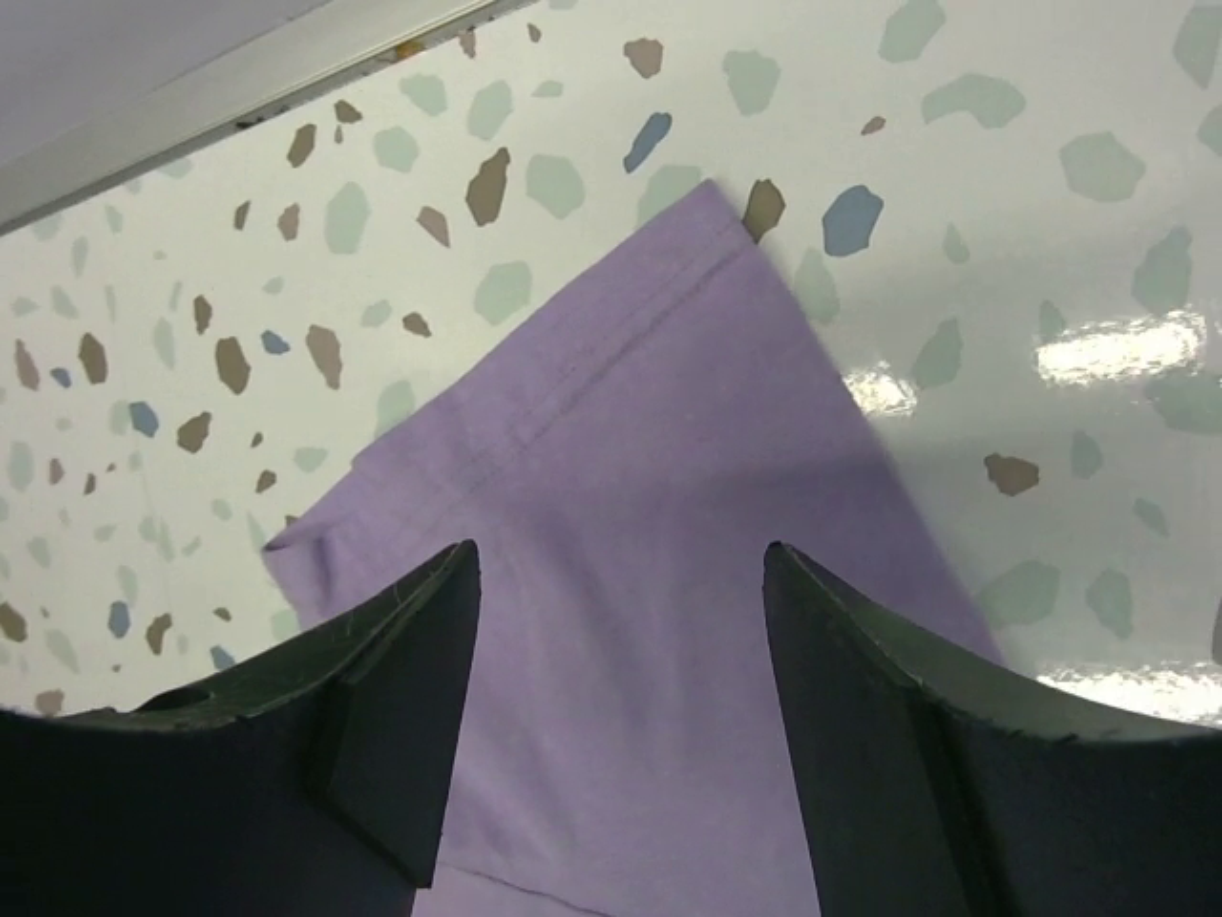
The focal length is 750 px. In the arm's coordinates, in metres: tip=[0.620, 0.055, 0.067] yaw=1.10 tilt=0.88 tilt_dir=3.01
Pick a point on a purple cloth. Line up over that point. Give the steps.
Purple cloth: at (663, 425)
Where the gripper would land: (689, 530)
Offset right in the image: about -0.007 m
Offset up in the image: about 0.027 m
Image right, in the arm's axes = (cos(yaw), sin(yaw)) = (cos(1.10), sin(1.10)) = (0.454, 0.891)
Image up, in the arm's axes = (-sin(yaw), cos(yaw)) = (-0.891, 0.454)
Move = offset right * image right + offset up * image up = -0.007 * (0.454, 0.891) + 0.027 * (-0.891, 0.454) = (-0.027, 0.006) m
New position = tip + move = (0.620, 0.055) + (-0.027, 0.006) = (0.593, 0.061) m
Distance to move = sqrt((-0.027)^2 + 0.006^2) = 0.028 m
Lined up already (within 0.02 m)? 0.028 >= 0.02, so no
